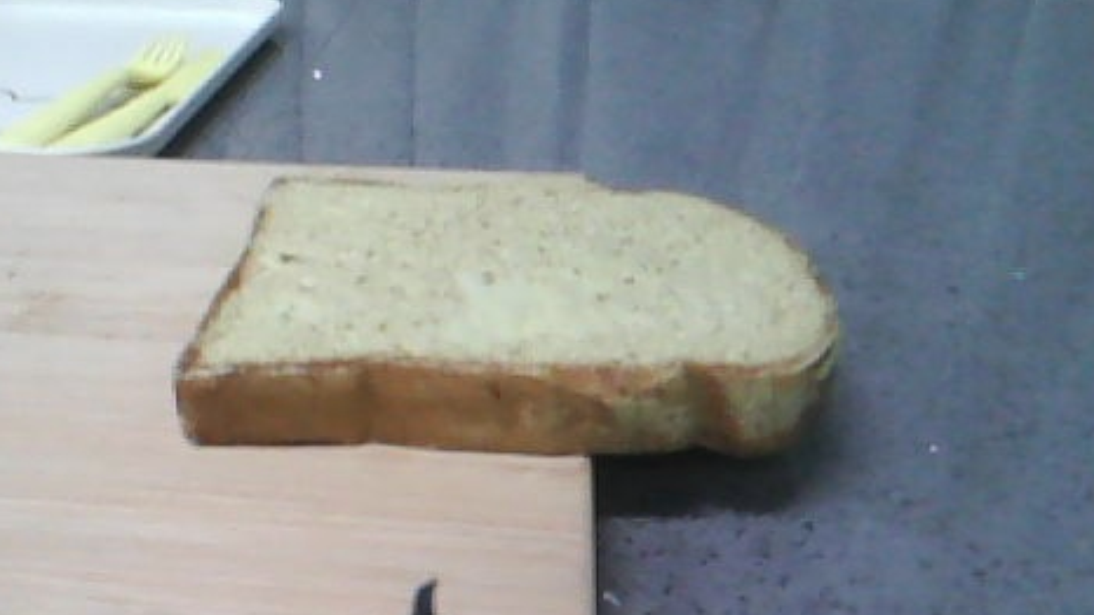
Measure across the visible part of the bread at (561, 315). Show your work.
Real size ≈ 14.0 cm
Edges: (212, 304), (836, 324)
Size in pixels = √((836 − 212)² + (324 − 304)²) = 624 px
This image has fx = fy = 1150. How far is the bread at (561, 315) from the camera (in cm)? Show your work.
Depth = focal length × real size / size in pixels = 1150 × 14.0 / 624 = 25.8 cm
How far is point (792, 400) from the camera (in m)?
0.244
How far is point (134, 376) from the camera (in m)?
0.275
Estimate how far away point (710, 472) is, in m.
0.267
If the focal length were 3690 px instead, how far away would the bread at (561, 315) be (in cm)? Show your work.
Depth = focal length × real size / size in pixels = 3690 × 14.0 / 624 = 82.8 cm
